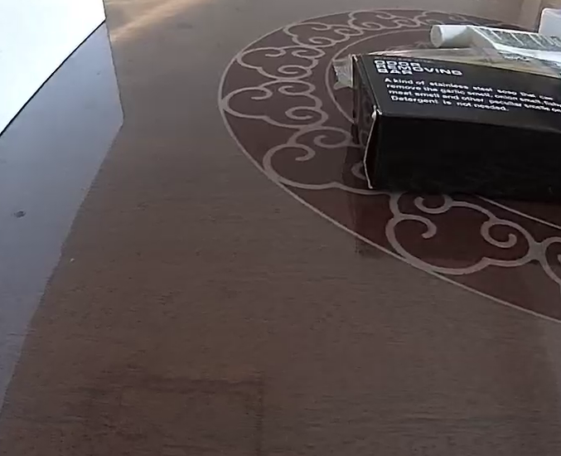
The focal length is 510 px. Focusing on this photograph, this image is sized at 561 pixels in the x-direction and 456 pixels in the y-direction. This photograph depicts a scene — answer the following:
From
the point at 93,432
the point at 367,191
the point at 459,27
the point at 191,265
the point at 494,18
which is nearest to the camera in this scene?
the point at 93,432

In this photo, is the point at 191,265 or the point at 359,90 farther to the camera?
the point at 359,90

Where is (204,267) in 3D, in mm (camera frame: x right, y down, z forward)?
(-25, 12, 162)

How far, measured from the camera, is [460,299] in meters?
0.15

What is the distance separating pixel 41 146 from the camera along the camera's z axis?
22.6cm

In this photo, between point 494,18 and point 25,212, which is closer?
point 25,212

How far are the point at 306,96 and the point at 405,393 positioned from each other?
0.551ft

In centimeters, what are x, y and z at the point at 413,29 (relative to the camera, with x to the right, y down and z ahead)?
(9.5, -14.8, 34.3)

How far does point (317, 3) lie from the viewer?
38.3 centimetres

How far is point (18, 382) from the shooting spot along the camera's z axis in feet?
0.42

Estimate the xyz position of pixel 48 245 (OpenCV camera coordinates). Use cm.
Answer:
(-8.4, 0.4, 17.2)

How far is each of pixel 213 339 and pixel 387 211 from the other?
0.08 m

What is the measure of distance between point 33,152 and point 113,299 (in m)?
0.11

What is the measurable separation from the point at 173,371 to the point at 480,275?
0.335 feet

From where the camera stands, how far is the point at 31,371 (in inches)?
5.19

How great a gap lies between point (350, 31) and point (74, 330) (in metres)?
0.27

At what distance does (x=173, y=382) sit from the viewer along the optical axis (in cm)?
13.0

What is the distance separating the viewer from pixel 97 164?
21.0cm

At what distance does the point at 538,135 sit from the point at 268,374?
0.13 m

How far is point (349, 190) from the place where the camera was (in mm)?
192

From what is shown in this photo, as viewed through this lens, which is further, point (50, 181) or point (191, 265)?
point (50, 181)

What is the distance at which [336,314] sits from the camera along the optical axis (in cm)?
14.7

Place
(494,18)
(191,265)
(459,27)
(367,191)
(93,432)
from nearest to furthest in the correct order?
(93,432) → (191,265) → (367,191) → (459,27) → (494,18)
